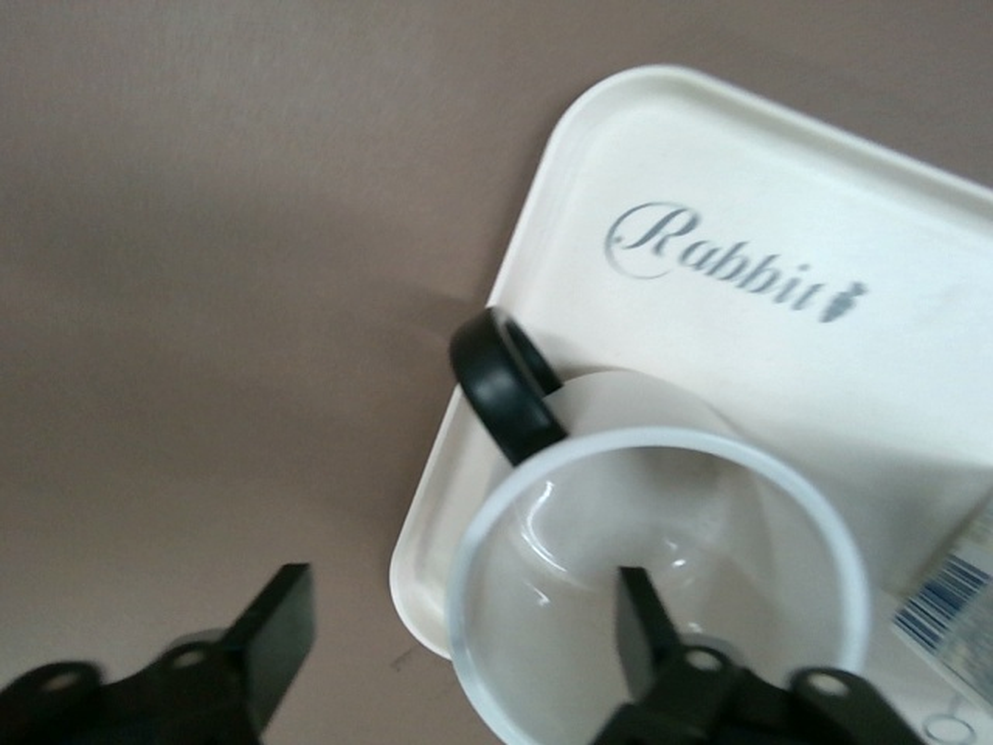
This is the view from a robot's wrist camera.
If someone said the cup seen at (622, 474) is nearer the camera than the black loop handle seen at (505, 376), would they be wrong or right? wrong
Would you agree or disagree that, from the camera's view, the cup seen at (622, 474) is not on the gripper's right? disagree
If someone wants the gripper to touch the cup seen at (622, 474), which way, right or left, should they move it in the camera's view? right
